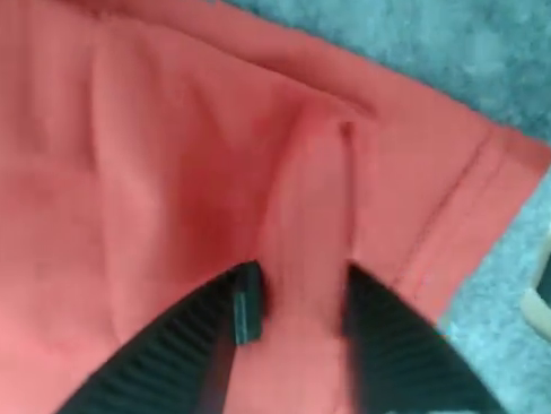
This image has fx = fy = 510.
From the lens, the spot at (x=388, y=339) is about ten centimetres away.
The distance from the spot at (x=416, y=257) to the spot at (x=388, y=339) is three centimetres.
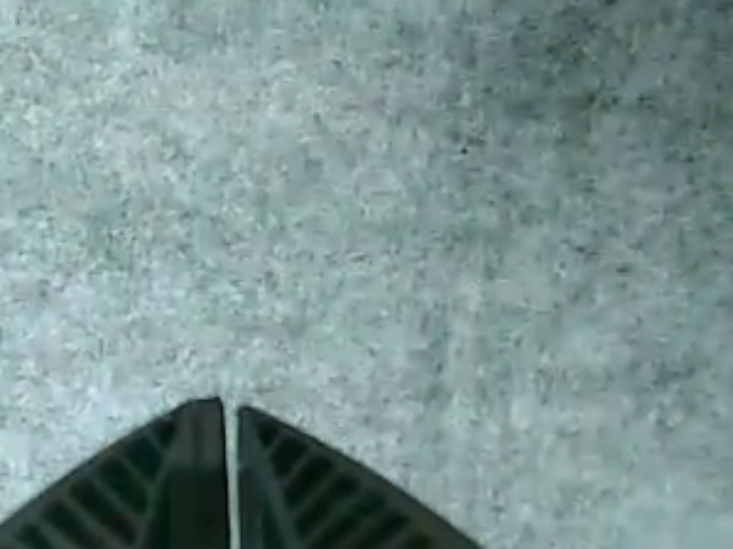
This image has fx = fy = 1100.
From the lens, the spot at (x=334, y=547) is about eleven centimetres away.
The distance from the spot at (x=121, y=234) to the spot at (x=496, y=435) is eight centimetres.
